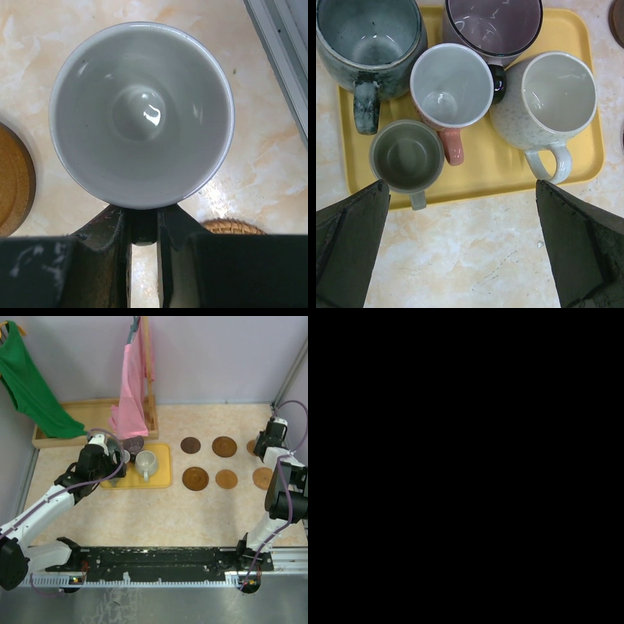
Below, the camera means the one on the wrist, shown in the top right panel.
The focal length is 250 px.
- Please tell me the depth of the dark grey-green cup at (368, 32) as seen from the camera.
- 25.6 centimeters
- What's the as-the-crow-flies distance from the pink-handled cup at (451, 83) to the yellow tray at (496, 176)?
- 11.8 centimeters
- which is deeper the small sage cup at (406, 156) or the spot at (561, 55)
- the small sage cup at (406, 156)
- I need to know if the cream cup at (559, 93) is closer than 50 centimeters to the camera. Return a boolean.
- true
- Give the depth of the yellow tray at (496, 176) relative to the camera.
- 29.7 centimeters
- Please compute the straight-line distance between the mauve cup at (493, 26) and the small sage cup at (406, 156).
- 18.1 centimeters
